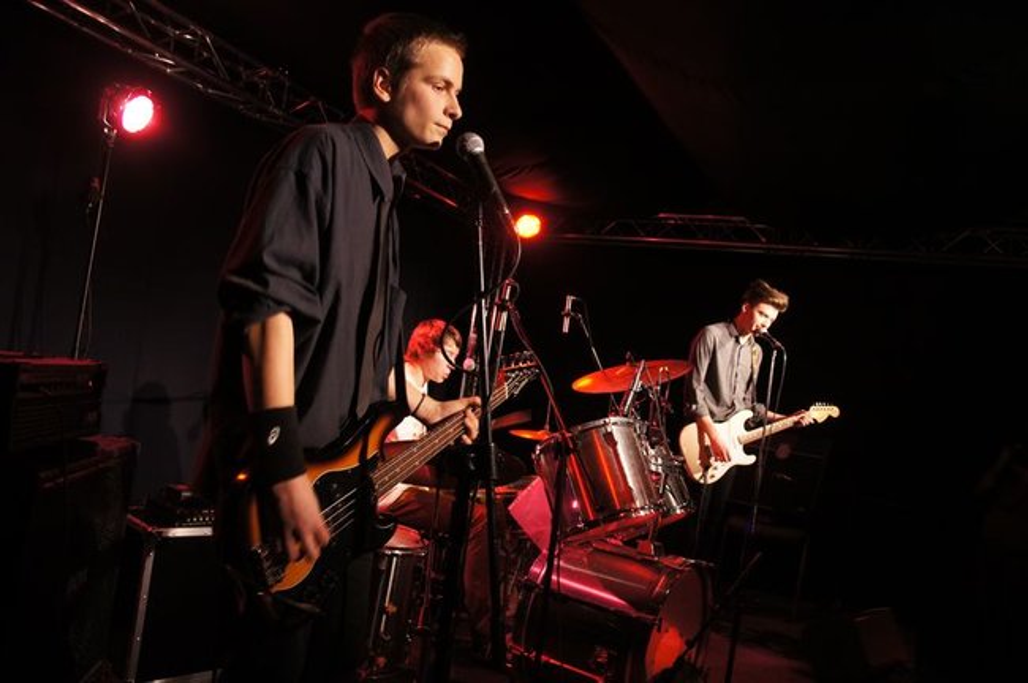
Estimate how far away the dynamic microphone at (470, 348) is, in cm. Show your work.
Edges: (470, 330), (469, 372)
Actual span parallel to the image plane ~ 17.4 cm
Span in pixels = sqrt((470 - 469)**2 + (372 - 330)**2) = 42 px
Focal length ~ 710 px
Depth = focal length * actual span / span in pixels = 710 * 17.4 / 42 = 294.1 cm
